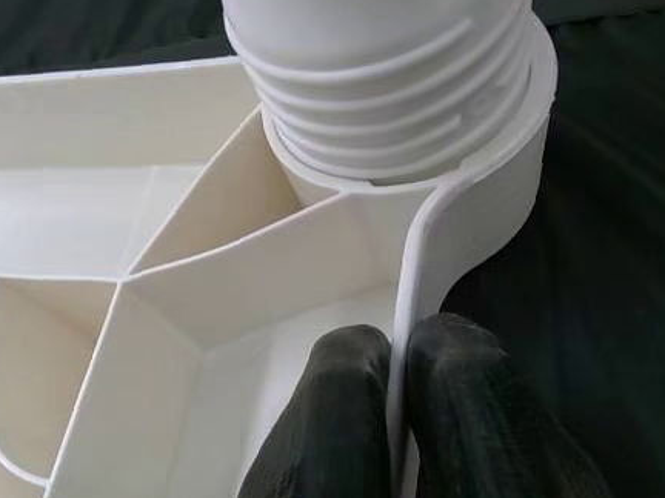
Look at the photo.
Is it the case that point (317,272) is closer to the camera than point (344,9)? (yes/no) no
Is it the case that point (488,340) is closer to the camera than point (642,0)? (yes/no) yes
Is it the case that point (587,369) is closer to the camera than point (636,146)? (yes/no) yes
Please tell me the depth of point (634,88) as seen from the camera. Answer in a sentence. That's 0.167m.
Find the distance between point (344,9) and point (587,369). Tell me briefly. Straight line: 0.089m.
